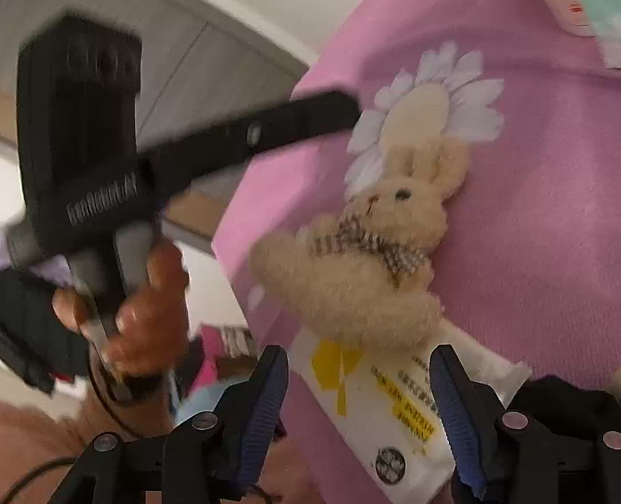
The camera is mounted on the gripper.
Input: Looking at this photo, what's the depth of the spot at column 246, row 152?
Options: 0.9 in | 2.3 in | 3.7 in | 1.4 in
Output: 3.7 in
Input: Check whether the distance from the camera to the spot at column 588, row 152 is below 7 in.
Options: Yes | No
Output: Yes
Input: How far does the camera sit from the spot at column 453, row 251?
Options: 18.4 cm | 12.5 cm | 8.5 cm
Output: 12.5 cm
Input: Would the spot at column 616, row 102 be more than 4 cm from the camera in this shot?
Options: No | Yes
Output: Yes
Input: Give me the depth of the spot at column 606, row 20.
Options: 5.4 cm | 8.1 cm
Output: 8.1 cm
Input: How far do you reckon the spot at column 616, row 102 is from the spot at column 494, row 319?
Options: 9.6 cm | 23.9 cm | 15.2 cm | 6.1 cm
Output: 9.6 cm
